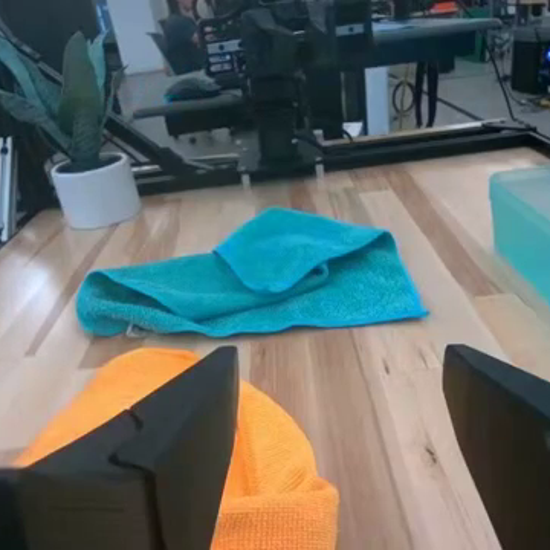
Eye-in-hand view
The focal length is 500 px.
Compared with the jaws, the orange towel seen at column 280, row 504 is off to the left.
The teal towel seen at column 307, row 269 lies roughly 31.4 cm from the fingertips.
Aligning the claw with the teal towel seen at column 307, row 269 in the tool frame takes 0.1 cm left and 8.7 cm down.
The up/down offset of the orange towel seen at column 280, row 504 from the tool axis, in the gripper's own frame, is 11.1 cm down.
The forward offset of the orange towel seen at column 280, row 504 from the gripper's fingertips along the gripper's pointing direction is 6.9 cm.
